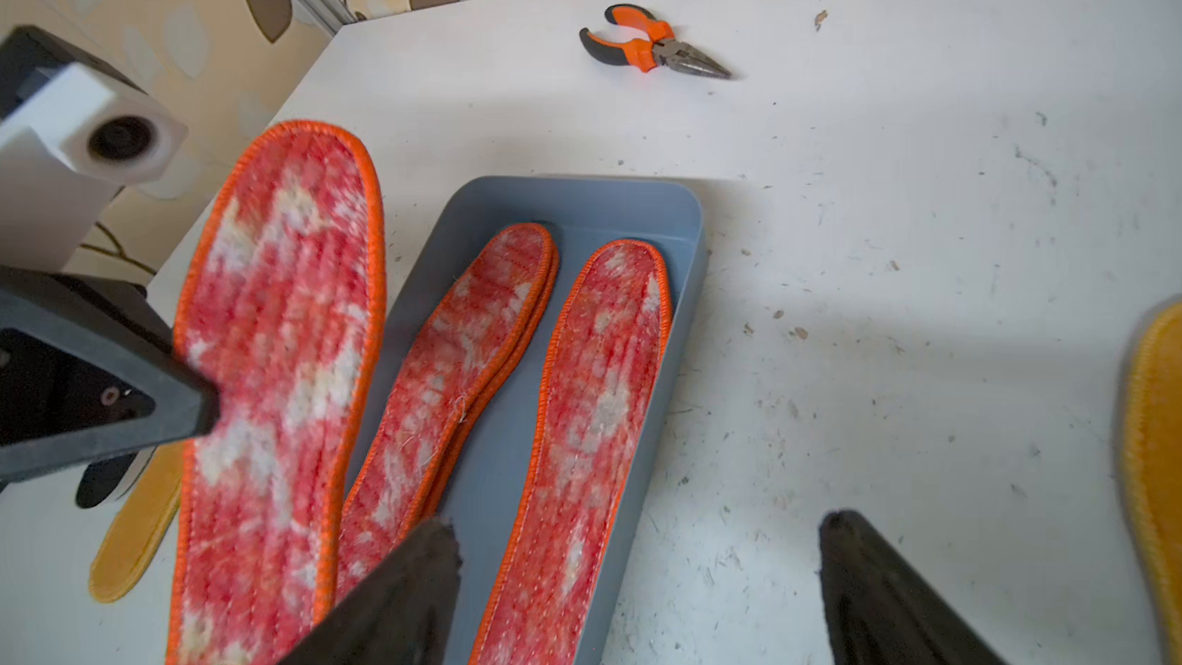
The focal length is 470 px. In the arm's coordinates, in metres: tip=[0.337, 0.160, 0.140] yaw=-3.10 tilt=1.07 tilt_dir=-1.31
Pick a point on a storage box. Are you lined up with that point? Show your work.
Storage box: pixel (587, 206)
Going straight down, the gripper lands at: (743, 576)
Error right in the picture ≈ -0.071 m
Error up in the picture ≈ 0.188 m
Picture right, in the arm's axes = (cos(yaw), sin(yaw)) = (cos(-3.10), sin(-3.10)) = (-0.999, -0.042)
Picture up, in the arm's axes = (-sin(yaw), cos(yaw)) = (0.042, -0.999)
Move = error right × picture right + error up × picture up = -0.071 × (-0.999, -0.042) + 0.188 × (0.042, -0.999) = (0.079, -0.185) m
Target = tip + move = (0.337, 0.160) + (0.079, -0.185) = (0.416, -0.025) m
Length of the move = √(0.079² + (-0.185)²) = 0.201 m
Lined up (within 0.02 m)? 0.201 ≥ 0.02, so no
